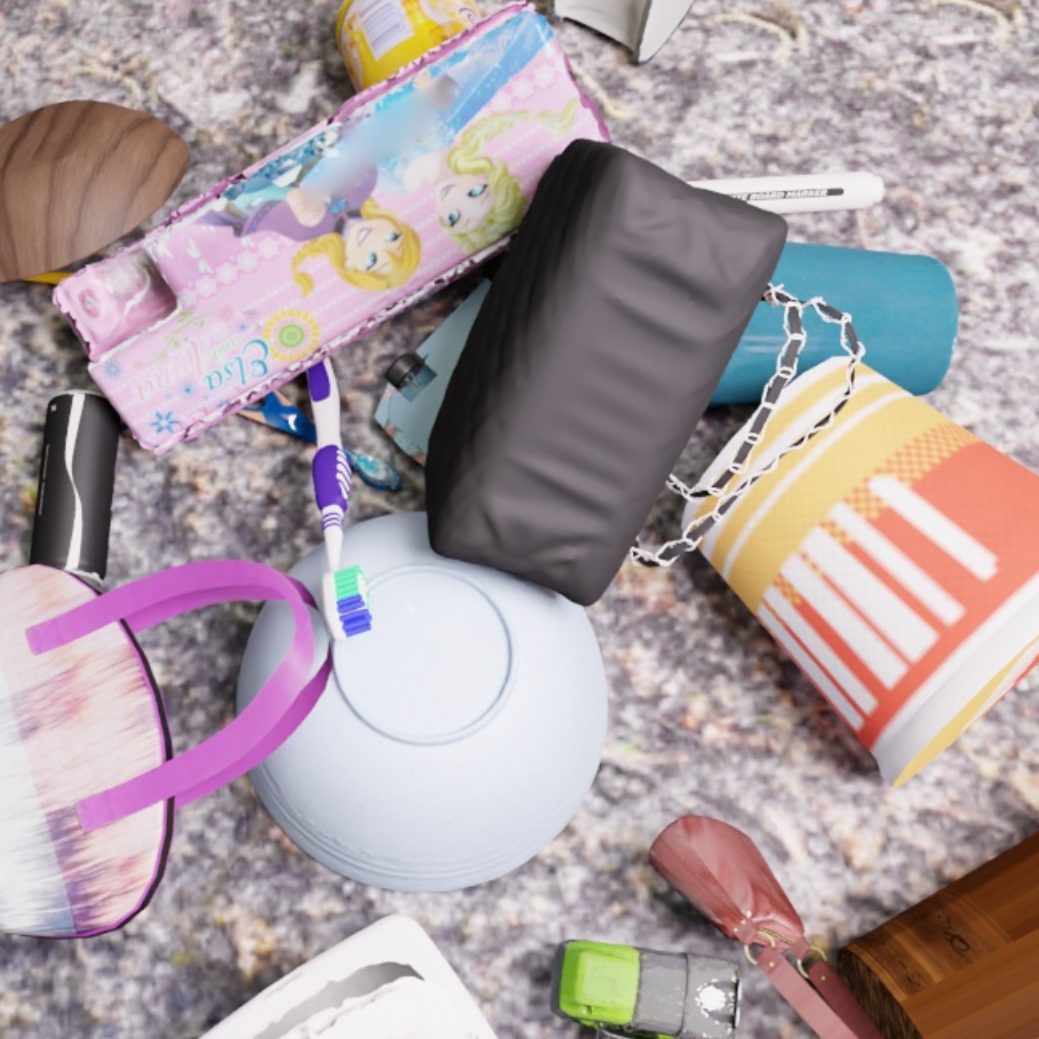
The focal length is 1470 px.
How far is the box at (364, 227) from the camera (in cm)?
59.2
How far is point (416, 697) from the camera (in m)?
0.52
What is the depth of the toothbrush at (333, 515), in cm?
57.7
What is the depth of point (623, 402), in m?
0.49
